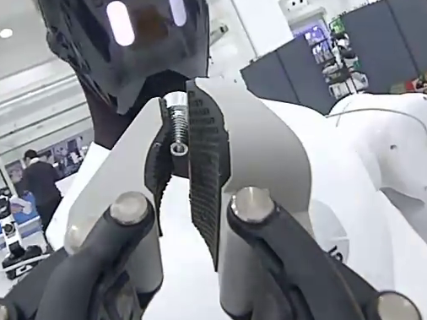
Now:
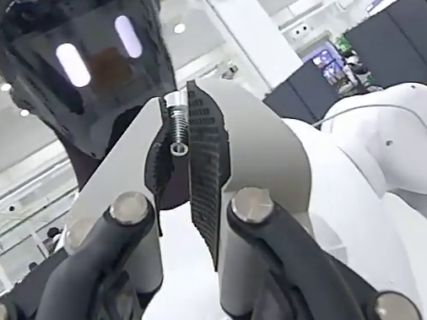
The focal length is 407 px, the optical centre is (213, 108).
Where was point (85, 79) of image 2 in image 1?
[130, 39]
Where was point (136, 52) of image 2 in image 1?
[181, 21]
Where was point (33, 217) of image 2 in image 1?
out of view
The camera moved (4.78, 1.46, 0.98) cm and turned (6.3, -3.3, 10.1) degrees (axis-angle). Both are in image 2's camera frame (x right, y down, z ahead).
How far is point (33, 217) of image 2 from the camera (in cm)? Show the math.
In image 1: out of view, so can't triangulate
Depth ~ 588.4 cm
